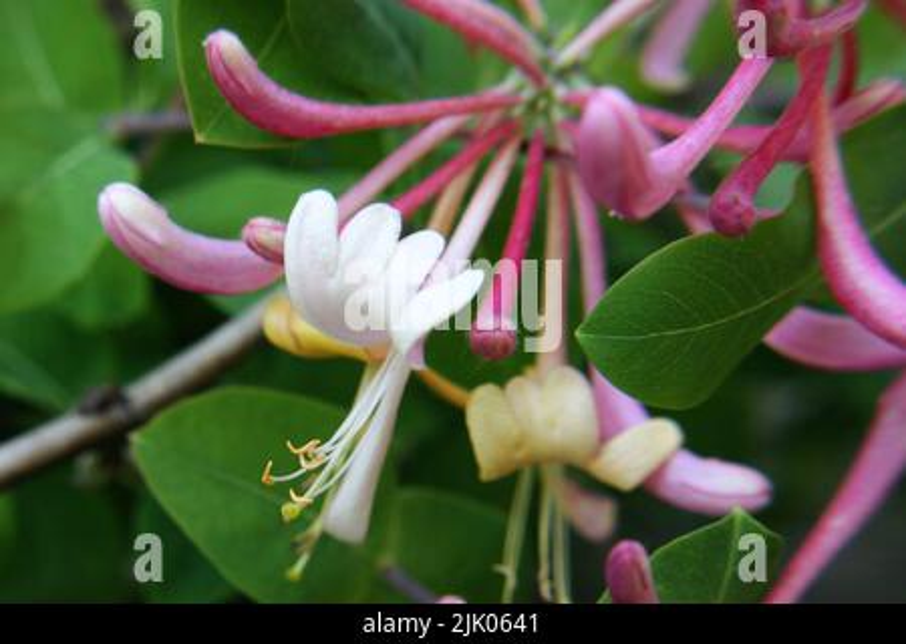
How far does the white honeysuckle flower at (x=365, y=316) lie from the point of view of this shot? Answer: Roughly 9 in.
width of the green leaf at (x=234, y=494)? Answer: 1 in, roughly.
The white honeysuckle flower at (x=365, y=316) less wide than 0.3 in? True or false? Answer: false
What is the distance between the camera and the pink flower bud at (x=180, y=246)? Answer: Roughly 9 in.
